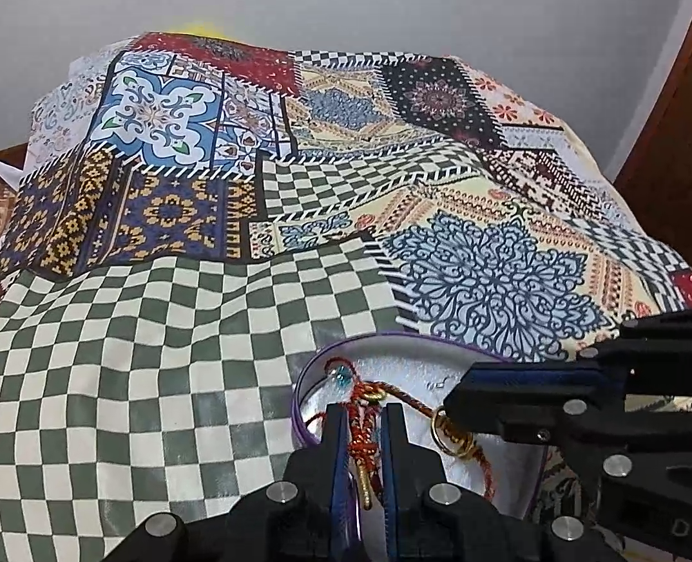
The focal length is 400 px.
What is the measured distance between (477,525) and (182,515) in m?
0.117

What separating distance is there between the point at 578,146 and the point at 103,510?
729 millimetres

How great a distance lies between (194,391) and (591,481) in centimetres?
14.9

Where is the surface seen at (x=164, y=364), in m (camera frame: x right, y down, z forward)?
(-0.082, 0.036, 0.163)

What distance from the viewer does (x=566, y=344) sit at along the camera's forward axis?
0.606ft

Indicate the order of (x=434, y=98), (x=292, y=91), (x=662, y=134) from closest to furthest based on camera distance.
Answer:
(x=292, y=91)
(x=434, y=98)
(x=662, y=134)

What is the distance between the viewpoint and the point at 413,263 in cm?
21.5

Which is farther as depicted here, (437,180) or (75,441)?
(437,180)

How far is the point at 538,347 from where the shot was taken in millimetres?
190

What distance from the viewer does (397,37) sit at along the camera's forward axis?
1.151m

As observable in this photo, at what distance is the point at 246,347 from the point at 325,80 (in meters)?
0.516

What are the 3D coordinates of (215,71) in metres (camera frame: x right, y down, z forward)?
(-0.160, -0.257, 0.416)

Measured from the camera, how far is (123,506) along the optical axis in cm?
11.5

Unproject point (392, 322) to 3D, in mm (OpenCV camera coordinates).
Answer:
(22, 20, 190)

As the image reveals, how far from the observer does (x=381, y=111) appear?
542 millimetres

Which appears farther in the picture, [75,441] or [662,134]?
[662,134]

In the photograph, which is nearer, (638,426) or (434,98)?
(638,426)

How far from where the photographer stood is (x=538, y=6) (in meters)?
1.108

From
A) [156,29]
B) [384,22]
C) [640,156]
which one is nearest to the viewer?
[156,29]

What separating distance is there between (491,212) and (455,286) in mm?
96

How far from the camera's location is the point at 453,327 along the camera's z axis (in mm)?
193

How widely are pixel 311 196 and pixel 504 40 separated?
137.3cm

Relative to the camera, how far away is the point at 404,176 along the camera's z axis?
0.308m
